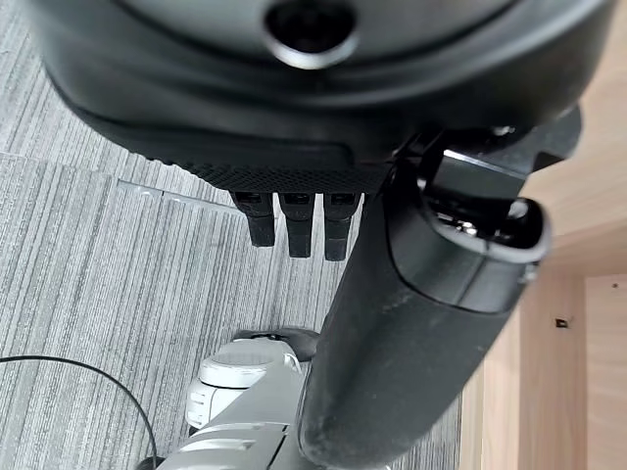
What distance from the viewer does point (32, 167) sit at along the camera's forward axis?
1.566 ft

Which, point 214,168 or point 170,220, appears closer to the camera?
point 214,168

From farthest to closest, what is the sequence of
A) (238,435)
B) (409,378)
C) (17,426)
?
(17,426) > (238,435) > (409,378)

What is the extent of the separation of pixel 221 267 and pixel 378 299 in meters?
0.532

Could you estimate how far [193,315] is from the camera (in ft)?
1.725

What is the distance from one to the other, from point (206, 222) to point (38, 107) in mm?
323

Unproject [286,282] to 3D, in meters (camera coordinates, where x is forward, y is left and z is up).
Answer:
(0.588, 0.081, -0.072)

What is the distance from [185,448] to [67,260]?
48.1 centimetres

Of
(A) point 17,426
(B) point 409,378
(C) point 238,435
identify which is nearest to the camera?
(B) point 409,378

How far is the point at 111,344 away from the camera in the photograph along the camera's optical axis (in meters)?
0.486

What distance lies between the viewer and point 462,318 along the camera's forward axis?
0.185ft

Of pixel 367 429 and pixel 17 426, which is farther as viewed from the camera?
pixel 17 426

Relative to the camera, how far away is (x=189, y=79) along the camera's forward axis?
0.147ft

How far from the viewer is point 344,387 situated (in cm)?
7.6

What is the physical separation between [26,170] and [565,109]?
68.1cm

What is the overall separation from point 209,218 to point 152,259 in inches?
4.67

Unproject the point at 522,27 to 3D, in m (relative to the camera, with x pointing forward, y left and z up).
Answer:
(0.038, -0.025, 0.028)

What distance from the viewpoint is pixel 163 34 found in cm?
4.0

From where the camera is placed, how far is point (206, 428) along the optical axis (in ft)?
0.598

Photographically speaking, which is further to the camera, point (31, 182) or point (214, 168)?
point (31, 182)

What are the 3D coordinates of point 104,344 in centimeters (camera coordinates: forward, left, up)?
(48.3, 36.2, -15.9)

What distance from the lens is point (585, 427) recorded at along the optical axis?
63.4cm
